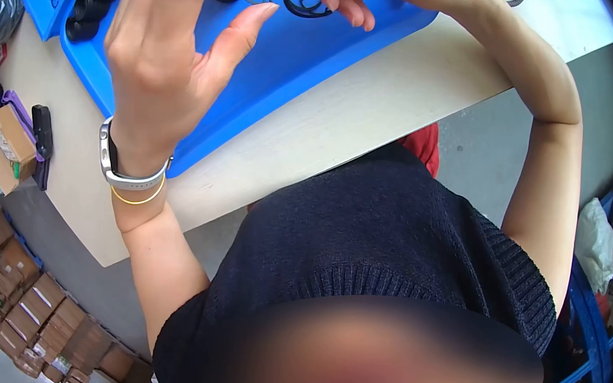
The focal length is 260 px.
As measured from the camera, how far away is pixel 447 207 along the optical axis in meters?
0.211

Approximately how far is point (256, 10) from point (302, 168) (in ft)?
0.636

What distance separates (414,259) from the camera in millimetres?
181

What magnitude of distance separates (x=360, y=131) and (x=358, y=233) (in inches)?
4.25

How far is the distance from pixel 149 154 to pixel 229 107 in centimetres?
10.1

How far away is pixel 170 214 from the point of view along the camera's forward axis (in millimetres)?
304

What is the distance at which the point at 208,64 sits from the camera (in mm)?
119

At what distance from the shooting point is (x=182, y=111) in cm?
12.1

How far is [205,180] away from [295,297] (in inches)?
8.01

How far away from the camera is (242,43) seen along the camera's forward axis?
0.121 m

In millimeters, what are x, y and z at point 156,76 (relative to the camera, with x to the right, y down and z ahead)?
(-59, -48, 84)

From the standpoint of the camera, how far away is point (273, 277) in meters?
0.208

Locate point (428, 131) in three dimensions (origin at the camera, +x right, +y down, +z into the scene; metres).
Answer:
(0.215, -0.101, 0.401)

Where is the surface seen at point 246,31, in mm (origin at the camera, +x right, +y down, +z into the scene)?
(-29, -87, 118)

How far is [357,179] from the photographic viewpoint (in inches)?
9.94

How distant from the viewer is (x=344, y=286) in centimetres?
17.6
